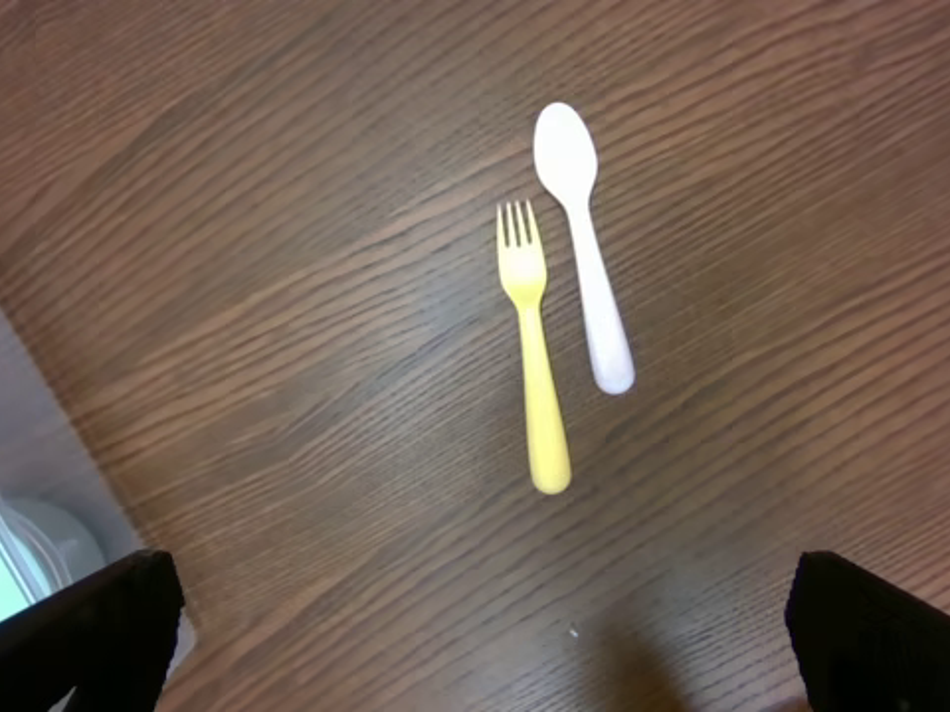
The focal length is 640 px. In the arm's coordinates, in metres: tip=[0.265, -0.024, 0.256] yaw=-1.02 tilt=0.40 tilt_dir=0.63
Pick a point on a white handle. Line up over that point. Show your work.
White handle: at (604, 327)
Where the gripper would land: (491, 403)
Gap right in the image ~ 0.062 m
Gap up in the image ~ 0.043 m
Image right, in the arm's axes = (cos(yaw), sin(yaw)) = (cos(-1.02), sin(-1.02)) = (0.523, -0.852)
Image up, in the arm's axes = (-sin(yaw), cos(yaw)) = (0.852, 0.523)
Move = gap right * image right + gap up * image up = 0.062 * (0.523, -0.852) + 0.043 * (0.852, 0.523) = (0.069, -0.030) m
New position = tip + move = (0.265, -0.024) + (0.069, -0.030) = (0.334, -0.054) m
Length of the move = sqrt(0.069**2 + (-0.030)**2) = 0.075 m
Lined up to begin with (within 0.02 m)? 0.075 >= 0.02, so no
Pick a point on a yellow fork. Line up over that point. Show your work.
Yellow fork: at (521, 256)
Where the gripper would land: (491, 403)
Gap right in the image ~ 0.016 m
Gap up in the image ~ 0.082 m
Image right, in the arm's axes = (cos(yaw), sin(yaw)) = (cos(-1.02), sin(-1.02)) = (0.523, -0.852)
Image up, in the arm's axes = (-sin(yaw), cos(yaw)) = (0.852, 0.523)
Move = gap right * image right + gap up * image up = 0.016 * (0.523, -0.852) + 0.082 * (0.852, 0.523) = (0.078, 0.029) m
New position = tip + move = (0.265, -0.024) + (0.078, 0.029) = (0.343, 0.005) m
Length of the move = sqrt(0.078**2 + 0.029**2) = 0.083 m
Lined up to begin with (within 0.02 m)? 0.083 >= 0.02, so no
